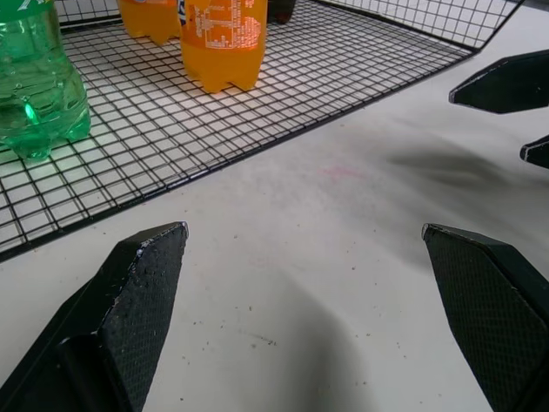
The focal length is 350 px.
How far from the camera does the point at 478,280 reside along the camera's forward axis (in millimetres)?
75

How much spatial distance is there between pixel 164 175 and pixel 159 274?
0.11 metres

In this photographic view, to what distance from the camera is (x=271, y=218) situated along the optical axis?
16.2cm

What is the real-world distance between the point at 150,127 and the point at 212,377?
6.30 inches

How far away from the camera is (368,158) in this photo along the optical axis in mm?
204

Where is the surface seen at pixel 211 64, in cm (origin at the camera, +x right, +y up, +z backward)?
(-4.3, 9.8, -23.5)

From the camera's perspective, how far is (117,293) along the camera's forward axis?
0.06 metres

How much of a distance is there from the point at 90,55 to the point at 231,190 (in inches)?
8.36

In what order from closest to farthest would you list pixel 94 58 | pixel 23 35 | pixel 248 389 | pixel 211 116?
pixel 248 389 → pixel 23 35 → pixel 211 116 → pixel 94 58

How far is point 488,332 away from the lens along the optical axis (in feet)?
0.23

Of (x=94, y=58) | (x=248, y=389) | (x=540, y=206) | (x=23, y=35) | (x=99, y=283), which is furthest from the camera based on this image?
(x=94, y=58)

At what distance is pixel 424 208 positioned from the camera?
0.18m

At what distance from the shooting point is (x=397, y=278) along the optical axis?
0.464 feet

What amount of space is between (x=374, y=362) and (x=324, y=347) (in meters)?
0.02

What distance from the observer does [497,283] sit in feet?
0.22

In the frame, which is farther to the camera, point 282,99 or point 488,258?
point 282,99

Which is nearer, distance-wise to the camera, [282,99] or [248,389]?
[248,389]

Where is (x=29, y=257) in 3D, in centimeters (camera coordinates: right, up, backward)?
(-9.8, -2.1, -13.6)

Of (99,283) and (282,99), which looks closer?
(99,283)

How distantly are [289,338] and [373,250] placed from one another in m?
0.06

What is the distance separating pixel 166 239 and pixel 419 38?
395mm

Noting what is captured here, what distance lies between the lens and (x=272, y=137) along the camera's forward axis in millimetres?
215

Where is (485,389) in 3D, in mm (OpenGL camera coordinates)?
(45, -39, -72)
